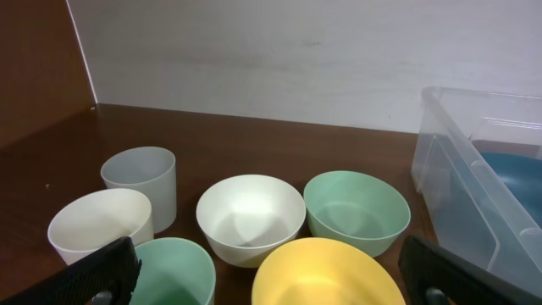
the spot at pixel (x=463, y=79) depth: 53.1 cm.
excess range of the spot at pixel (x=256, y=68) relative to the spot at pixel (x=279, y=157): 9.8 cm.
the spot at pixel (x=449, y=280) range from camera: 7.1 cm.
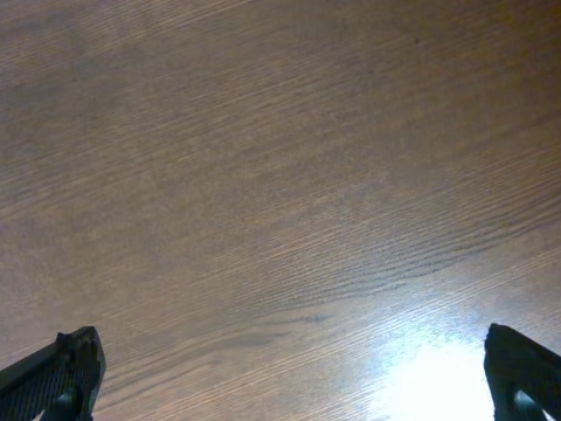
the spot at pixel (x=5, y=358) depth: 30.7 cm.
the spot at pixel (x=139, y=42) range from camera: 31.9 cm.
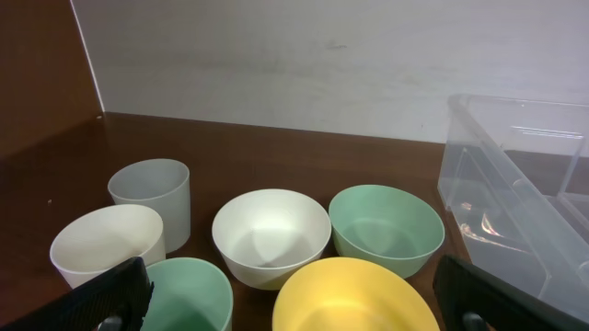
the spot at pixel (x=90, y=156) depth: 50.3 cm.
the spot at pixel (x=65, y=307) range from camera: 6.3 cm.
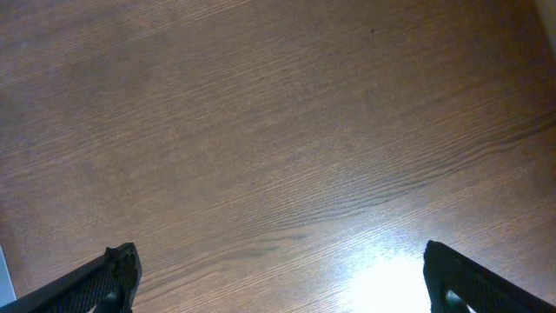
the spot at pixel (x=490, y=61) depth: 34.5 cm.
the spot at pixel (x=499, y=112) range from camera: 34.4 cm.
